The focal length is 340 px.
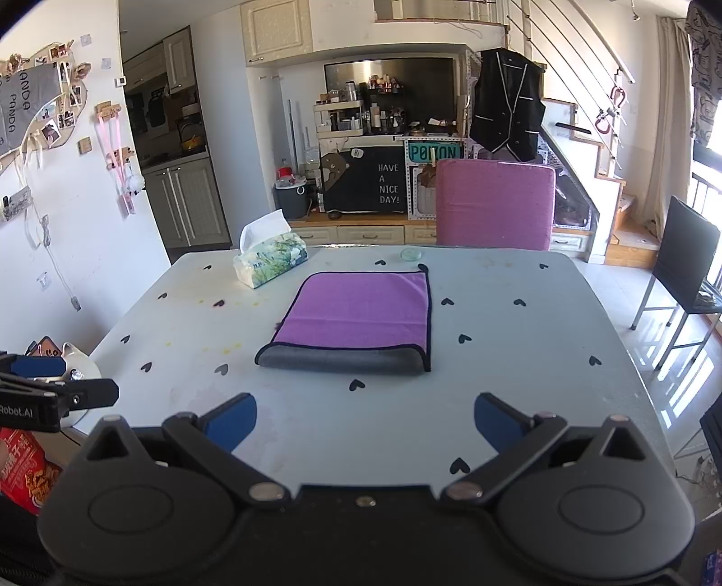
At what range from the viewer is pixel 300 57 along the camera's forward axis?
5.759 ft

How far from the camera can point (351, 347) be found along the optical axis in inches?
23.50

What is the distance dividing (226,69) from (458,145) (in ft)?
5.568

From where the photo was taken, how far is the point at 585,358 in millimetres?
523

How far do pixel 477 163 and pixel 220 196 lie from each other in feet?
6.296

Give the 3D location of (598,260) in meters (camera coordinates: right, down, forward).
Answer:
(1.819, -0.413, 2.175)

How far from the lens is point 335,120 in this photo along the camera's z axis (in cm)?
206.5

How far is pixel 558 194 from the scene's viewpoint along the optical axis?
1.967 metres

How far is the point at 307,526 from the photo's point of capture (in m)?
0.049

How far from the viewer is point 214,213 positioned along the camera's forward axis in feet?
8.230

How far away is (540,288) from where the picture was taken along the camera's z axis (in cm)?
70.6

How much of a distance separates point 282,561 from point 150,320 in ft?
2.847

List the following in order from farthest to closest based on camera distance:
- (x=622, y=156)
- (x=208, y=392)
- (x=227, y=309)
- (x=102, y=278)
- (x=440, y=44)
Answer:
(x=622, y=156) → (x=440, y=44) → (x=102, y=278) → (x=227, y=309) → (x=208, y=392)

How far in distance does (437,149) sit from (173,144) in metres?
2.417

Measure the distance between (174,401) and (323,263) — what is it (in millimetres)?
513

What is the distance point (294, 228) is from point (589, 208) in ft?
7.354

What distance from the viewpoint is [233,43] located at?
1.586m

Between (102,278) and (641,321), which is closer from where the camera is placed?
(102,278)

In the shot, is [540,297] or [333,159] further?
[333,159]

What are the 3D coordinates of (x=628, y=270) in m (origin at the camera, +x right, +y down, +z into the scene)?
(2.109, -0.340, 2.098)

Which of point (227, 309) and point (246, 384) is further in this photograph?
point (227, 309)

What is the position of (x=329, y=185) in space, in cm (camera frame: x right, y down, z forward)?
(-28.3, -93.1, 233.5)

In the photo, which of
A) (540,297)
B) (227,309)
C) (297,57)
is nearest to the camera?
(540,297)
